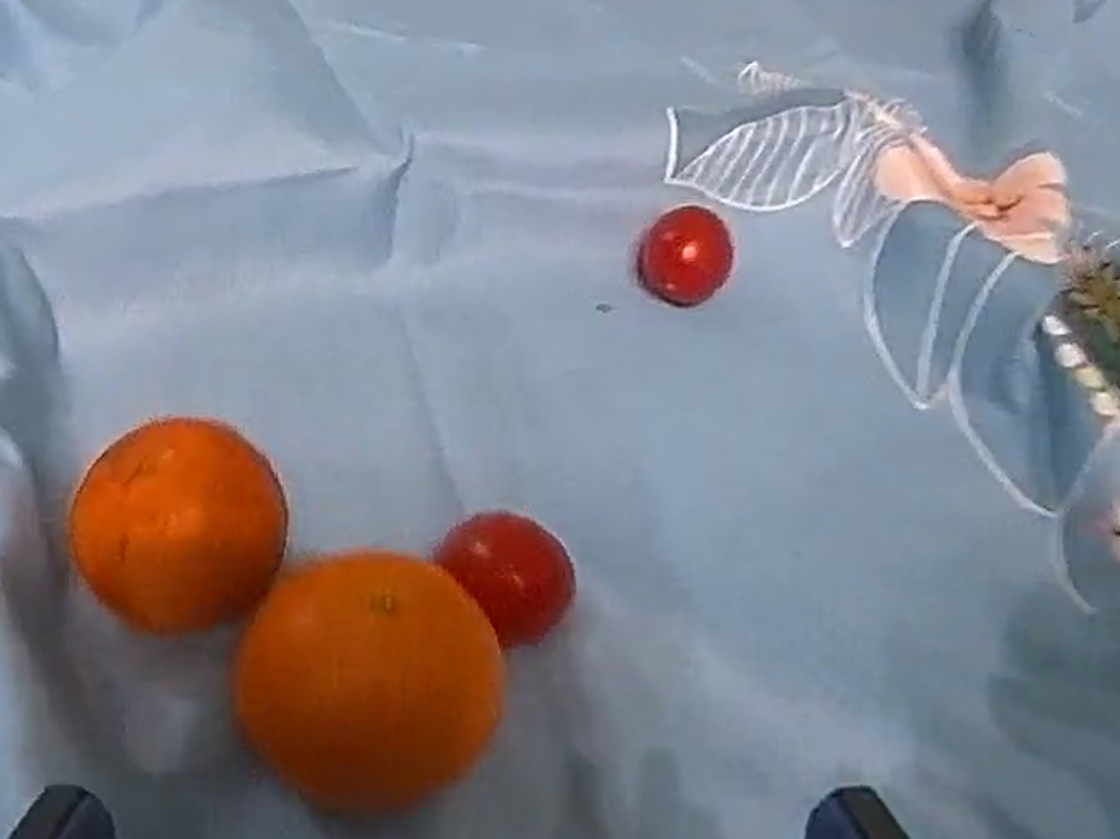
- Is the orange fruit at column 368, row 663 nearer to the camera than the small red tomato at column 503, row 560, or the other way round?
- The orange fruit
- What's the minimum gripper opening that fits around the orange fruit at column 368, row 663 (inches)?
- Around 1.7 in
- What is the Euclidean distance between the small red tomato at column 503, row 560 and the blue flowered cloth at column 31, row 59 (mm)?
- Around 244 mm
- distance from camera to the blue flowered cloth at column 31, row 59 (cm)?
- Around 28.4 cm
